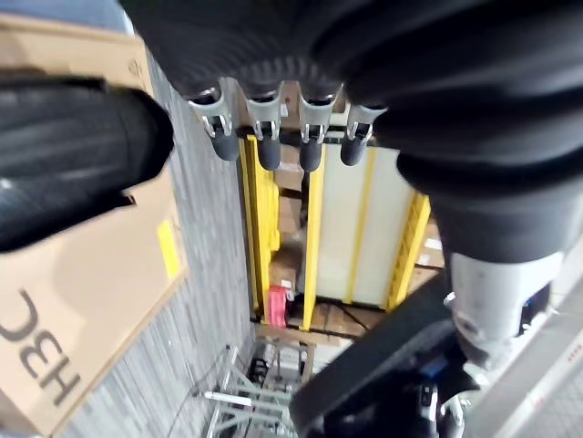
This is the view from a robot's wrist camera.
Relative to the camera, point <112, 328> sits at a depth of 37.5 centimetres.
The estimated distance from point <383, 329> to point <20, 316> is 32.4 centimetres.
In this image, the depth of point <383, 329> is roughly 23.1 centimetres.
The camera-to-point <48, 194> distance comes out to 24.9 centimetres.
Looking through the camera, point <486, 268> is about 7.1 centimetres away.
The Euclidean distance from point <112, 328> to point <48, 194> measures 20.3 centimetres.
